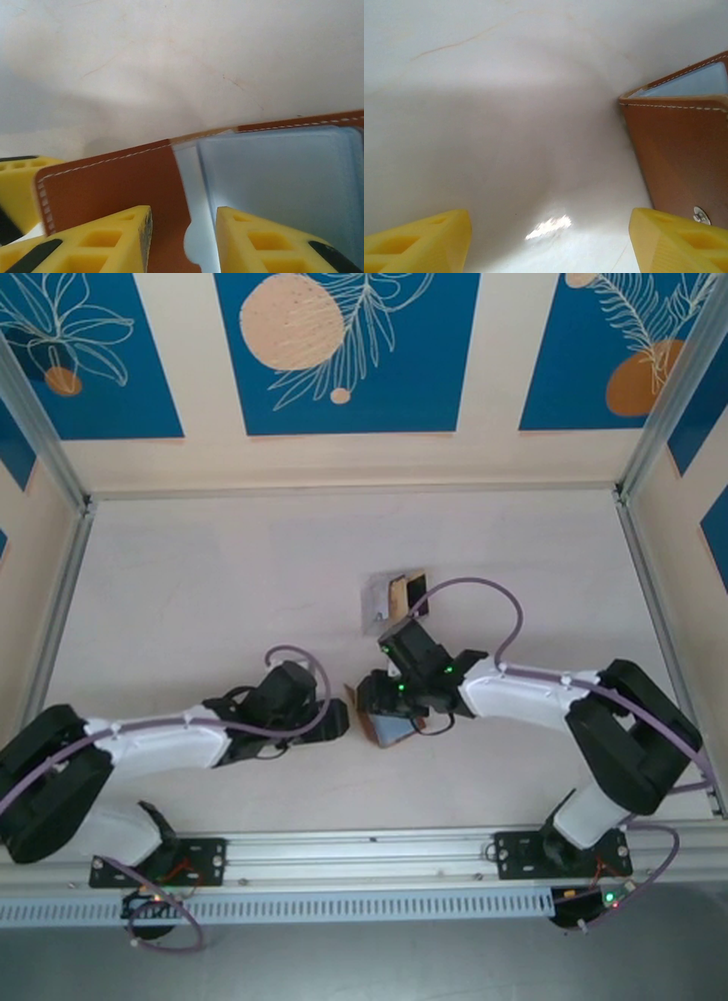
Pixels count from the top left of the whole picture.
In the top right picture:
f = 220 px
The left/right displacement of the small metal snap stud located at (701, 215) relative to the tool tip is 6.4 cm to the right.
